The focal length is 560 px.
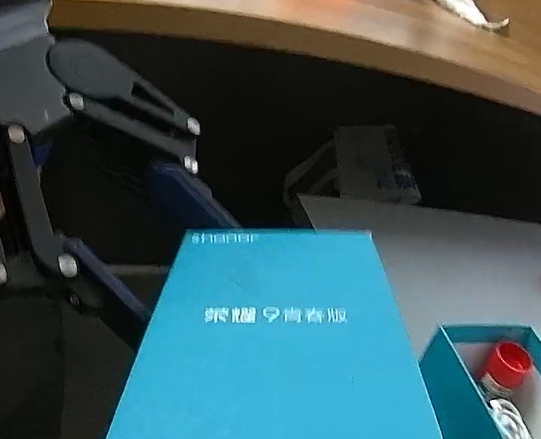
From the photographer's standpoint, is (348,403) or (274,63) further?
(274,63)

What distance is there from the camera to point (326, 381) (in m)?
0.136

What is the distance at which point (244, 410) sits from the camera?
12.5 centimetres

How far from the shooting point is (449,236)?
0.548 metres

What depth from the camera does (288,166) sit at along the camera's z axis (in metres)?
1.211

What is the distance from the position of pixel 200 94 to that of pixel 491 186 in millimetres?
567

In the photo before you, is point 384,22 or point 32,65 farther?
point 384,22

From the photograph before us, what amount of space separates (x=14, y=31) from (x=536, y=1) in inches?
33.11

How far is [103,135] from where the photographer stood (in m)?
0.255

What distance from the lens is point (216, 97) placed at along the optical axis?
43.00 inches

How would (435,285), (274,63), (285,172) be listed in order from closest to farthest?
1. (435,285)
2. (274,63)
3. (285,172)

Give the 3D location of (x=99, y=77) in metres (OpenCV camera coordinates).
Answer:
(-0.081, -0.072, 0.259)

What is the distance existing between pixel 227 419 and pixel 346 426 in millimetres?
28

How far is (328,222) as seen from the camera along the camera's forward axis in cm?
51.0

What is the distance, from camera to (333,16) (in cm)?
51.4

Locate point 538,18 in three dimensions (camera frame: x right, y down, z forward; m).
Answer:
(0.424, -0.348, 0.801)

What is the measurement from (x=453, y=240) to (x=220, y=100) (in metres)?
0.674

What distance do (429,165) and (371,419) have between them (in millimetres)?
992

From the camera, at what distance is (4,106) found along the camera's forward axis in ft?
0.698

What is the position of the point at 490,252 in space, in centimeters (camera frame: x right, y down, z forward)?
(22.5, 2.7, 54.6)

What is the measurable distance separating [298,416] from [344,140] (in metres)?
1.048

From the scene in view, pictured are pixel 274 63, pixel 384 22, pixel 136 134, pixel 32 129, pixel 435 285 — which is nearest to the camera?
pixel 32 129

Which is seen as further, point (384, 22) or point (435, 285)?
point (384, 22)
